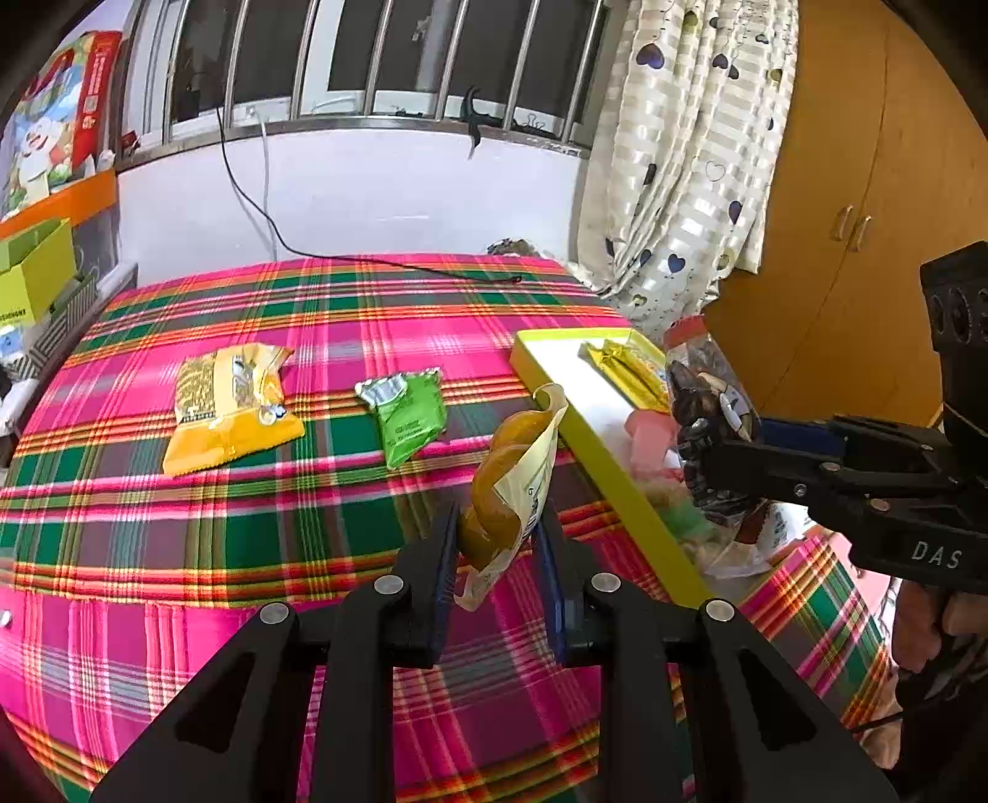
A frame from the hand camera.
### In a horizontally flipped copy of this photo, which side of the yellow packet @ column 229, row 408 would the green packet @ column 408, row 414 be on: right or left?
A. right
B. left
B

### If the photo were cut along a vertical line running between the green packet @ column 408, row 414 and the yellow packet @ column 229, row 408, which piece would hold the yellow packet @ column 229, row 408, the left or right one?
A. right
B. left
B

